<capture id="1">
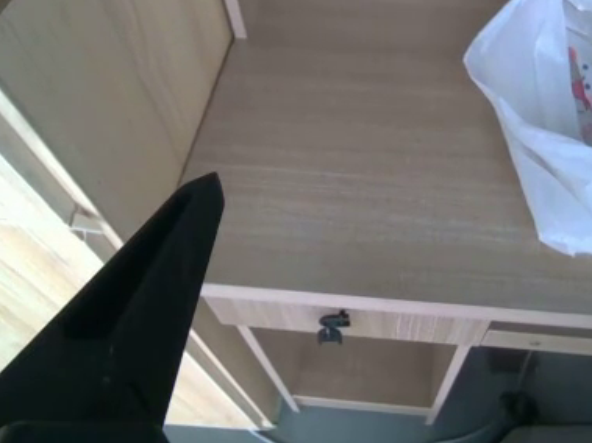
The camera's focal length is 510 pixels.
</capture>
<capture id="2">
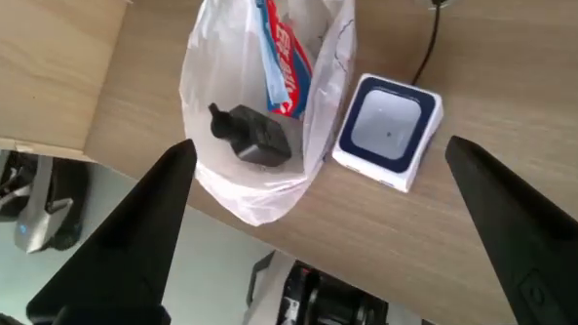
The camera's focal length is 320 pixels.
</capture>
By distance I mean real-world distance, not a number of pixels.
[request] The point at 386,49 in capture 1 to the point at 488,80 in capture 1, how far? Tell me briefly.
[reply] That's roughly 15.8 centimetres.
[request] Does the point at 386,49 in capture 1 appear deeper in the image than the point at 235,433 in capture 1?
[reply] Nope.
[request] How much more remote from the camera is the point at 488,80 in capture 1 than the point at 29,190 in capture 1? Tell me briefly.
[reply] The gap is 13.6 centimetres.
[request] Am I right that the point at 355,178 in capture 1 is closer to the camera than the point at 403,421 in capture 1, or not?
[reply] Yep.
